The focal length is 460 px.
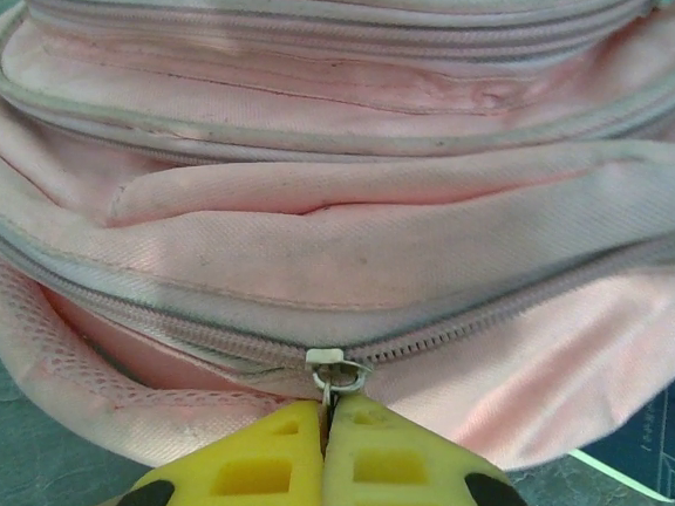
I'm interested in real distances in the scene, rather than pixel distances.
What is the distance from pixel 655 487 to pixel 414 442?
21.3 cm

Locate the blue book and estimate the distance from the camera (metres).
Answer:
(659, 439), 0.227 metres

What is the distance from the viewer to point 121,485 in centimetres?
17.7

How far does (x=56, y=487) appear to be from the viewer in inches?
6.76

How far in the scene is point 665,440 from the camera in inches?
8.95

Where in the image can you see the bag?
(332, 205)

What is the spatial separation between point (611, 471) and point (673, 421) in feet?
0.16

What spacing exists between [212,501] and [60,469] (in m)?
0.16

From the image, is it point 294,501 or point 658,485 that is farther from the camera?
point 658,485

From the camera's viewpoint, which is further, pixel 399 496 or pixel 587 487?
pixel 587 487

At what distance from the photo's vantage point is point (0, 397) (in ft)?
0.59

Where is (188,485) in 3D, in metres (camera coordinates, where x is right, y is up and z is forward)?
(-0.020, -0.031, 0.061)

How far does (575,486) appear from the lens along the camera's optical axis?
0.22 meters

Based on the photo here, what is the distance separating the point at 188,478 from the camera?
6.3 centimetres

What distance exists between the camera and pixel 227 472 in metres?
0.07

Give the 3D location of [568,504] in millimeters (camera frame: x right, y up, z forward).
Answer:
(107, -116, 213)

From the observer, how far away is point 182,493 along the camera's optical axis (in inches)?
2.34

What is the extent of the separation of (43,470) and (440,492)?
7.01 inches
